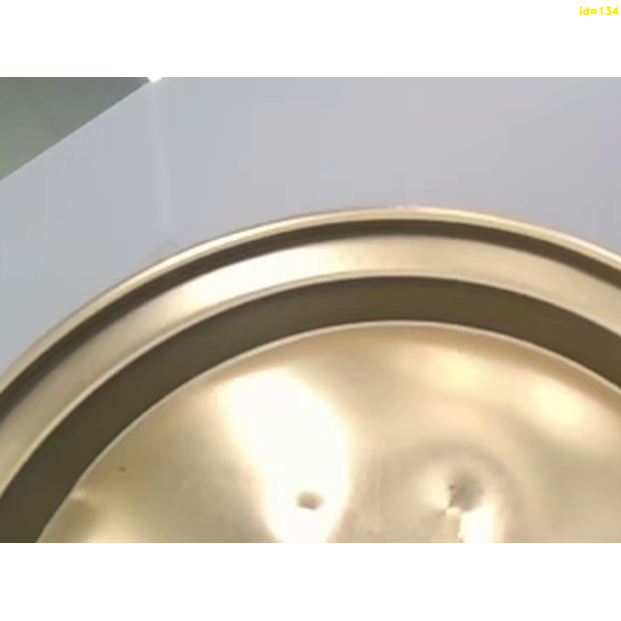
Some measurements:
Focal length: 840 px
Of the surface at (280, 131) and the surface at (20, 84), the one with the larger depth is the surface at (20, 84).
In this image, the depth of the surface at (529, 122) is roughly forty-one centimetres.
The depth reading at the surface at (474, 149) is forty-one centimetres.
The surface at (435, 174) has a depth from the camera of forty-one centimetres.
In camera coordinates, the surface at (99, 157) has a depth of forty-two centimetres.
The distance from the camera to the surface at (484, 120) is forty-one centimetres.
